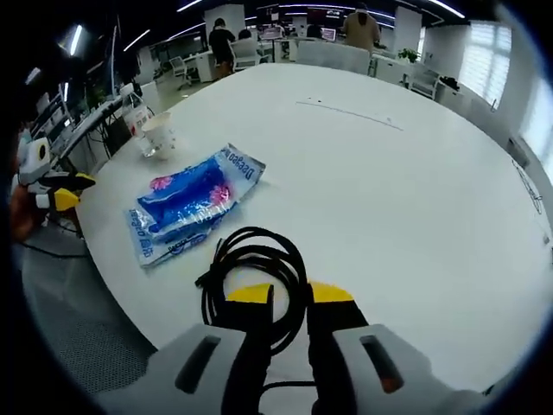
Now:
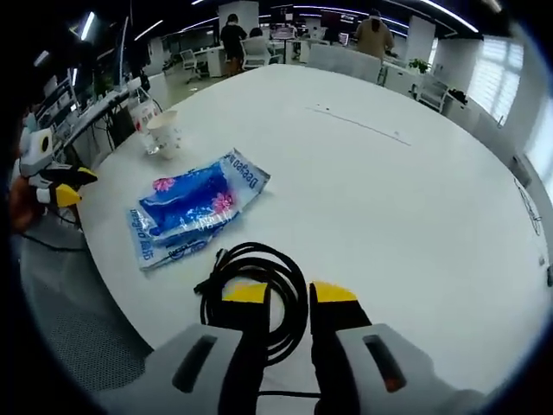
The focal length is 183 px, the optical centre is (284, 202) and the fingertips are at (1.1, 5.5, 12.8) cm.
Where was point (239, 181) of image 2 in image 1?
[235, 173]
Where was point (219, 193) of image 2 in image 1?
[215, 185]
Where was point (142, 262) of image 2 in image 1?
[142, 260]
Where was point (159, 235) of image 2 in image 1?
[158, 232]
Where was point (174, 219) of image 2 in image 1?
[172, 214]
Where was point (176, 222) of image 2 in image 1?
[174, 217]
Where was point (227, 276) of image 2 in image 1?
[228, 266]
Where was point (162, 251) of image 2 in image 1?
[161, 247]
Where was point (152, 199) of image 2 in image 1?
[150, 197]
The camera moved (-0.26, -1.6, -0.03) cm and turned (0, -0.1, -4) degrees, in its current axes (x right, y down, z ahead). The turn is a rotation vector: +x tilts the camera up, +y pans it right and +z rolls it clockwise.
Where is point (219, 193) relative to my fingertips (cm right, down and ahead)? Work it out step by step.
Match in image 1: (215, 185)
Lens distortion: small
Without the rotation = (215, 185) rotated by (0, 0.1, 4) degrees = (217, 180)
Shift in y = 180 − 193 = -13 px
Pixels from centre = 180 − 202 = -22 px
Depth = (focal length × move down − pixels from centre × move ahead) ÷ shift = (183 × (-1.6) − (-22) × (-0.03)) ÷ (-13) = (-292.8 − 0.66) ÷ (-13) = -293.46 ÷ (-13) = 22.6 cm
Right of the camera ≈ -8.4 cm
Down from the camera ≈ -1.2 cm
From the fingertips = (right, down, depth) − fingertips = (-8.4, -1.2, 22.6) − (1.1, 5.5, 12.8) = (-9.5, -6.7, 9.8) cm
Between the fingers? no
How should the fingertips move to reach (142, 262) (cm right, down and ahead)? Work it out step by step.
Match in image 1: (142, 260)
Lens distortion: too large to triangulate
Depth by eye ≈ 16.8 cm
Right of the camera ≈ -17.8 cm
Down from the camera ≈ 7.6 cm
From the fingertips = (right, down, depth) − fingertips = (-17.8, 7.6, 16.8) − (1.1, 5.5, 12.8) = (-18.9, 2.1, 4.0) cm
Between the fingers? no
